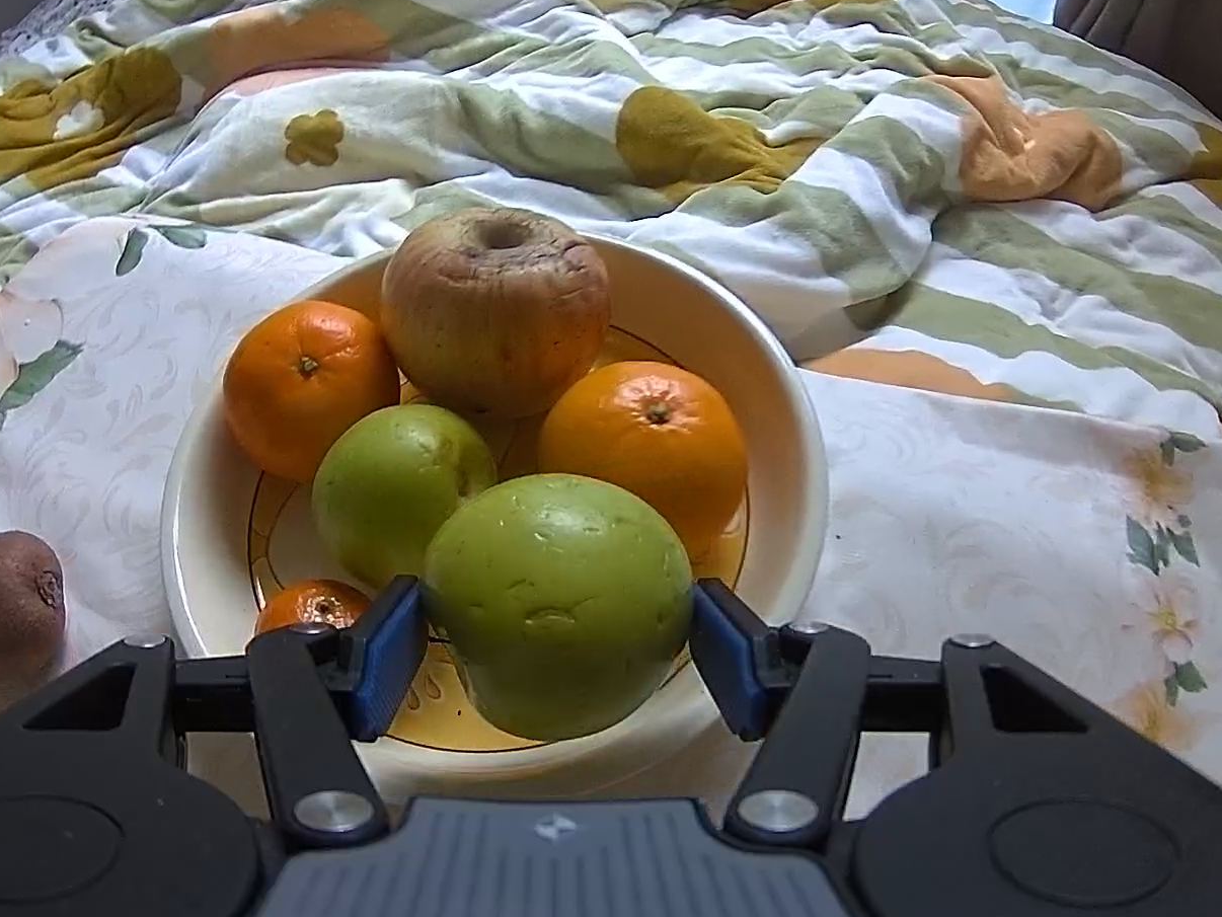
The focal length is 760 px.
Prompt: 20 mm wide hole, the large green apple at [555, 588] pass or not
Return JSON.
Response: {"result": false}

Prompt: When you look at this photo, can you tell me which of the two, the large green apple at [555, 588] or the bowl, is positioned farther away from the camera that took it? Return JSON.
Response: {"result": "bowl"}

